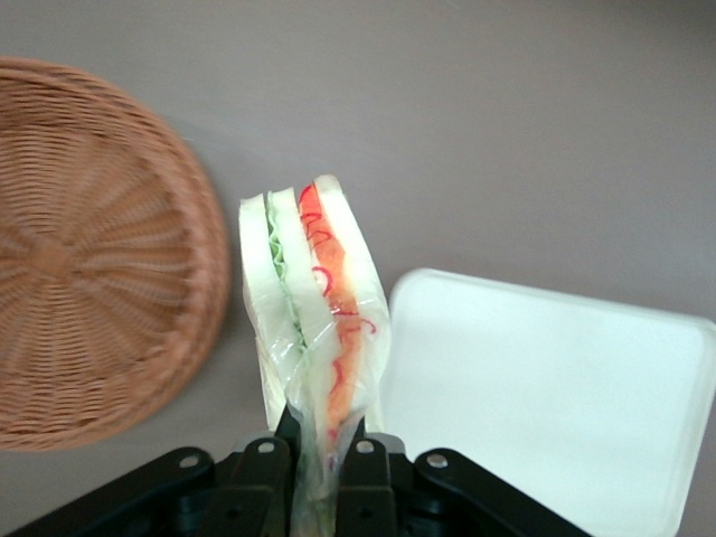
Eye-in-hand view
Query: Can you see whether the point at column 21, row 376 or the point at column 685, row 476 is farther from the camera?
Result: the point at column 685, row 476
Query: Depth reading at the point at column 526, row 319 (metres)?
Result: 0.440 m
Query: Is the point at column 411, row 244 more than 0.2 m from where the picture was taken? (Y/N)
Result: Y
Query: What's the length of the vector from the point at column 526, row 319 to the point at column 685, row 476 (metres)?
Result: 0.274 m
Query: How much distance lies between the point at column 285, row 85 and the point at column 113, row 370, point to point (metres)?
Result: 0.293 m
